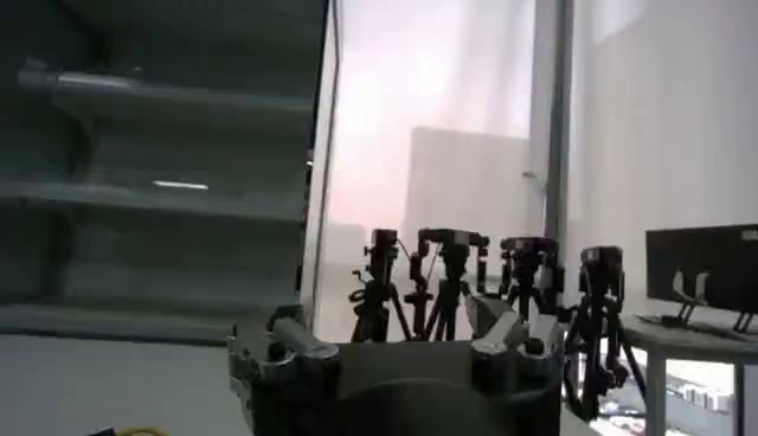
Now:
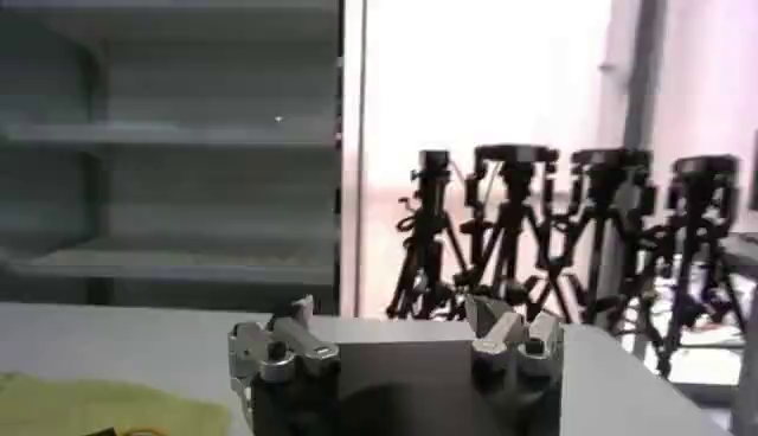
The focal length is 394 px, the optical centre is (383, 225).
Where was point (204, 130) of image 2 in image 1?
[185, 200]
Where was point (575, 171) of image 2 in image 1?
[503, 256]
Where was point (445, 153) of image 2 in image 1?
[394, 232]
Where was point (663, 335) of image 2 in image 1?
[583, 404]
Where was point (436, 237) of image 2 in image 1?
[384, 304]
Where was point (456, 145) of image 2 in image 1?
[402, 228]
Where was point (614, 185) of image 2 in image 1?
[533, 268]
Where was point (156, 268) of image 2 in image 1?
[117, 324]
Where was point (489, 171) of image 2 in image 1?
[431, 250]
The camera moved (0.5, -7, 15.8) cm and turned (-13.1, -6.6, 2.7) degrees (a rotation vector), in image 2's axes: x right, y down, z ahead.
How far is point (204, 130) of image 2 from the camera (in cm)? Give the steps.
Match in image 1: (185, 200)
Lens distortion: small
Without the rotation = (185, 200) rotated by (13.1, 6.6, -2.7) degrees = (230, 119)
Parallax in x = 230 - 204 = 26 px
Pixels from centre = 230 - 383 = -153 px
Depth = (focal length * move right - pixels from centre * move ahead) / parallax = (394 * 0.5 - (-153) * 15.8) / 26 = (197 - (-2417.4)) / 26 = 2614.4 / 26 = 100.6 cm
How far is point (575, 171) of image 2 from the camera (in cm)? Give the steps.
Match in image 1: (503, 256)
Lens distortion: small
Without the rotation = (503, 256) rotated by (13.1, 6.6, -2.7) degrees = (556, 158)
Parallax in x = 556 - 575 = -19 px
Pixels from centre = 556 - 383 = 173 px
Depth = (focal length * move right - pixels from centre * move ahead) / parallax = (394 * 0.5 - 173 * 15.8) / (-19) = (197 - 2733.4) / (-19) = -2536.4 / (-19) = 133.5 cm
